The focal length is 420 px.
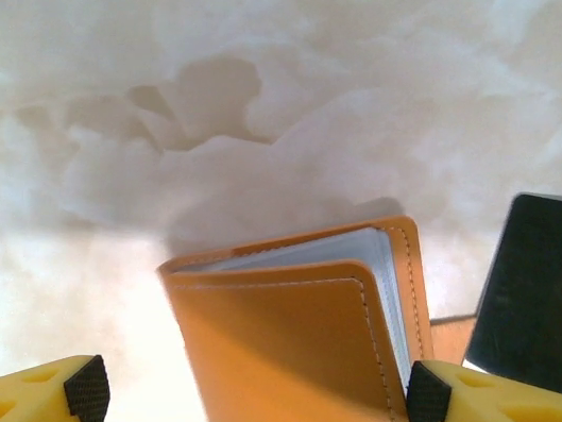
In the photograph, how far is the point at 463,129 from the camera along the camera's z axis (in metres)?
0.134

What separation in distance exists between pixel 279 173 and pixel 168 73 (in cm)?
4.6

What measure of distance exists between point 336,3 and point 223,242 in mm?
80

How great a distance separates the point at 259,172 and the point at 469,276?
79mm

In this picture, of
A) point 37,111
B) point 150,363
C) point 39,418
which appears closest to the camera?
point 39,418

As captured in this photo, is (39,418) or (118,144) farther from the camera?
(118,144)

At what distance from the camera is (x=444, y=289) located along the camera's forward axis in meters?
0.145

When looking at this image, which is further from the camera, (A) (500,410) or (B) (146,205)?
(B) (146,205)

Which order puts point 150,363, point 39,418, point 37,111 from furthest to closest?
point 150,363, point 37,111, point 39,418

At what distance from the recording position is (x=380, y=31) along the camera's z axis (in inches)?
4.97

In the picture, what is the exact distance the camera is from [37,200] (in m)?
0.131

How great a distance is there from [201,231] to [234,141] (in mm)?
31

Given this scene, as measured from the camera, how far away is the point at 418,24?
12.6 cm

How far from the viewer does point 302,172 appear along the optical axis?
134 mm

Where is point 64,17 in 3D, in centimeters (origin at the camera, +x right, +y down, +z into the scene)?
(-6.4, -5.7, 12.1)

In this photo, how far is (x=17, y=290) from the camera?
0.138 m

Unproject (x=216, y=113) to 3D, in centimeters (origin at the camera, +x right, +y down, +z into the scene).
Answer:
(-2.0, -3.0, 12.9)

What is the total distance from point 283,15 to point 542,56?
78 millimetres

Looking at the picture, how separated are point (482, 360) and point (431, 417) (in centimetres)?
7.4

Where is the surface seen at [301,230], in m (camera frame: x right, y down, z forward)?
(0.006, 0.006, 0.138)

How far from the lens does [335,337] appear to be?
0.093 meters

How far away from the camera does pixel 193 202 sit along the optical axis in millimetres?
134

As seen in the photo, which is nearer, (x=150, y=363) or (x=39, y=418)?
(x=39, y=418)
